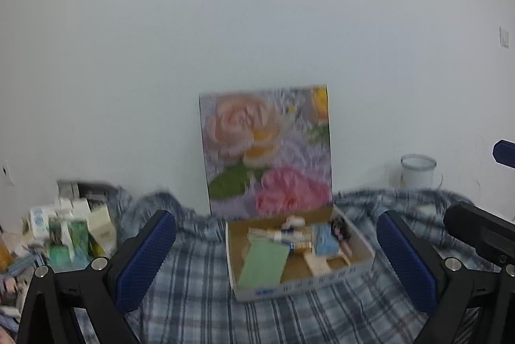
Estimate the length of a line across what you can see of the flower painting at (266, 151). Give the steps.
Actual span ≈ 28.9 cm
Edges: (204, 157), (329, 147)
Apparent span = √((329 - 204)² + (157 - 147)²) = 125 px
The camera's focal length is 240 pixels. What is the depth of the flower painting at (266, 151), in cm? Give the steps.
Distance = focal length · actual span / apparent span = 240 · 28.9 / 125 = 55.5 cm
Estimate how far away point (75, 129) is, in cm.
49.3
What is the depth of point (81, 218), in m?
0.373
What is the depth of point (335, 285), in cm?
33.6
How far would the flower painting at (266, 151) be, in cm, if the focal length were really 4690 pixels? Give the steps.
Distance = focal length · actual span / apparent span = 4690 · 28.9 / 125 = 1084.3 cm
